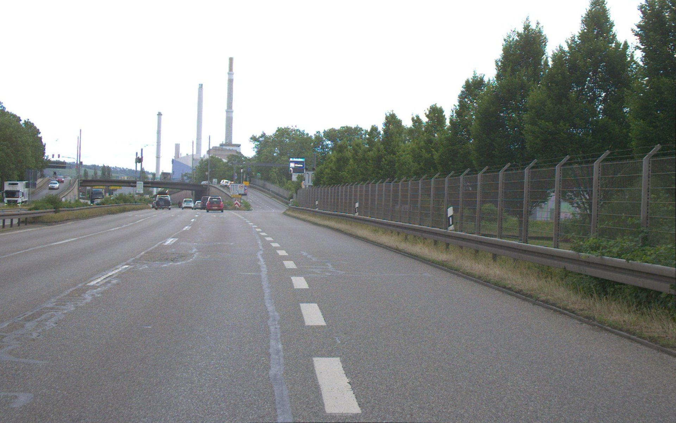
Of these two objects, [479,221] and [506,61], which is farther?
[506,61]

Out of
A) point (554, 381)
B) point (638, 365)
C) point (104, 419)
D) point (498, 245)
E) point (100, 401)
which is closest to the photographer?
point (104, 419)

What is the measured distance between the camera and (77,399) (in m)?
8.91

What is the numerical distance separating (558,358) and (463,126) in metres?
34.8

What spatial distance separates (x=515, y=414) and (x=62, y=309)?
9.01 metres

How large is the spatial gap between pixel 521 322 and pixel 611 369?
168 inches

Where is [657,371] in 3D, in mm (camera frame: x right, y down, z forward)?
(2899, 1467, 10872)

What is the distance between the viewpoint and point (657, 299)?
14.9m

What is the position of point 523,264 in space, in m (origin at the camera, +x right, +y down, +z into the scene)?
(3.59, 1.08, 23.07)

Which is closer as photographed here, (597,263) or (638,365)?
(638,365)

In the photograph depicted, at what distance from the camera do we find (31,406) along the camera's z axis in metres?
8.64

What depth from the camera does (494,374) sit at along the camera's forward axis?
34.5ft

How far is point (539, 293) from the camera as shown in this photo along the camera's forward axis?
18.4 metres

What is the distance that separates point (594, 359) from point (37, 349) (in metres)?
5.43

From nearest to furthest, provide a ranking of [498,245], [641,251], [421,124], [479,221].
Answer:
1. [641,251]
2. [498,245]
3. [479,221]
4. [421,124]

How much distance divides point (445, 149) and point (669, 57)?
103 ft

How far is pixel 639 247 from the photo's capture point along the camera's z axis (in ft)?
52.7

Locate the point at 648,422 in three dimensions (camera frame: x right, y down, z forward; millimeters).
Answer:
(2152, 1473, 8313)

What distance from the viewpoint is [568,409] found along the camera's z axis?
28.7ft

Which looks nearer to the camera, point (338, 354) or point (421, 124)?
point (338, 354)

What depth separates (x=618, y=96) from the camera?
30.2 meters

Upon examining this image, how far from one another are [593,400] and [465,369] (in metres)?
1.81

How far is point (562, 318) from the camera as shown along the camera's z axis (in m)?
15.7
